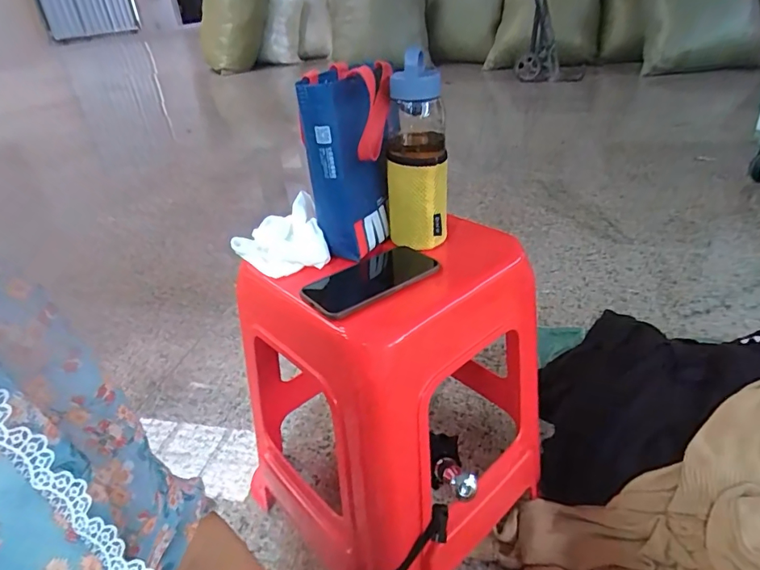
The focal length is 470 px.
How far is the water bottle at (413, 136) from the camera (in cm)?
58.7
